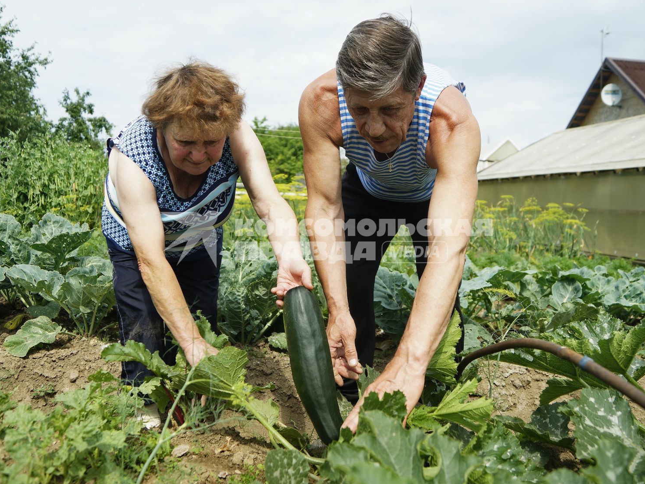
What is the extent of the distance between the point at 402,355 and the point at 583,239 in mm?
9437

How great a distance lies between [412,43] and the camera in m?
2.11

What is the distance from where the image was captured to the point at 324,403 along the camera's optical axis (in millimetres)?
2004

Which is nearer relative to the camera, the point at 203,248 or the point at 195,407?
the point at 195,407

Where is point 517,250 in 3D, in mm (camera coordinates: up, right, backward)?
(-133, 3056, -8431)

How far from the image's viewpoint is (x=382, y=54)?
6.57 ft

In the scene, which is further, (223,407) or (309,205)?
(309,205)

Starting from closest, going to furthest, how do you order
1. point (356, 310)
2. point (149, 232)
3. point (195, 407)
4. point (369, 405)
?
1. point (369, 405)
2. point (195, 407)
3. point (149, 232)
4. point (356, 310)

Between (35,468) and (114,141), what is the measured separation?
163 centimetres

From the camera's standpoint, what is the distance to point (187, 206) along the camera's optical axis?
2739 mm

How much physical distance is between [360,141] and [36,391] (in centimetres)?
201

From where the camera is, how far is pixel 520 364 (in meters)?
2.14

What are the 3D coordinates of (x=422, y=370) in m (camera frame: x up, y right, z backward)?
(-0.45, 0.36, -1.90)

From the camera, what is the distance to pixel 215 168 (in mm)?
2753

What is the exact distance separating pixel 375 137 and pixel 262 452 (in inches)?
53.9

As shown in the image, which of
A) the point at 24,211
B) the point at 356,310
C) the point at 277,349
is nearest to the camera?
the point at 356,310

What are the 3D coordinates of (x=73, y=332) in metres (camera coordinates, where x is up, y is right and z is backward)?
(-0.61, -1.69, -3.66)

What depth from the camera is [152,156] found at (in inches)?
100.0

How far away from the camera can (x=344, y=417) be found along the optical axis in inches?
87.4

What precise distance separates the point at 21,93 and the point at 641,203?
3145 centimetres

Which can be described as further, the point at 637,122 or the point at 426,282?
the point at 637,122

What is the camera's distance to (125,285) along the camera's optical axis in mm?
2797

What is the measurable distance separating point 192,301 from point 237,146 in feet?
3.37
